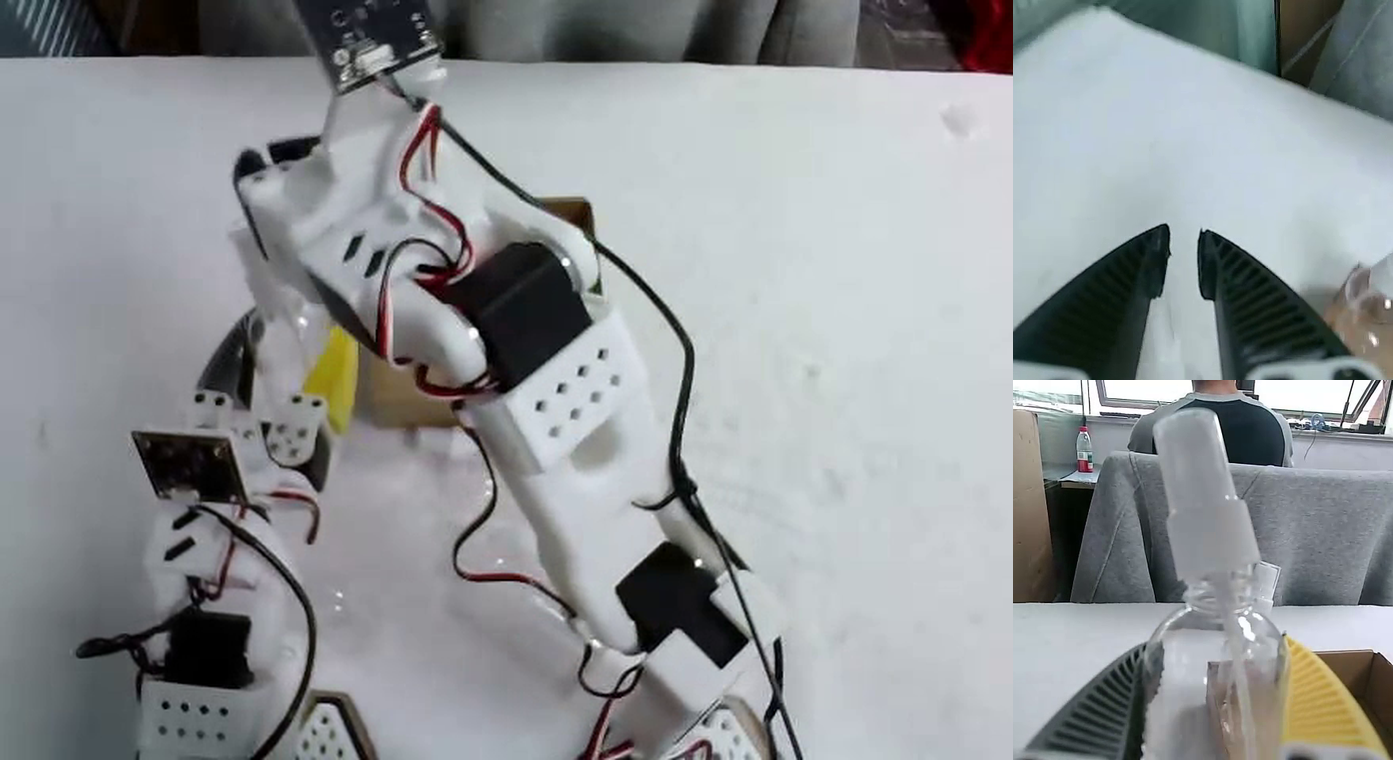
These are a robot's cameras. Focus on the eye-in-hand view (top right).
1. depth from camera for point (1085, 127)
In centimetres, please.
50.9 centimetres.
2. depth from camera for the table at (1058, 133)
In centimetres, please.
51.0 centimetres.
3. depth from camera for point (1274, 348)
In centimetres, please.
8.6 centimetres.
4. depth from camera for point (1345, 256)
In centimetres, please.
38.2 centimetres.
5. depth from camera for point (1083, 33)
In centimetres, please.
61.6 centimetres.
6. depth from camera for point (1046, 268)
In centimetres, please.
41.4 centimetres.
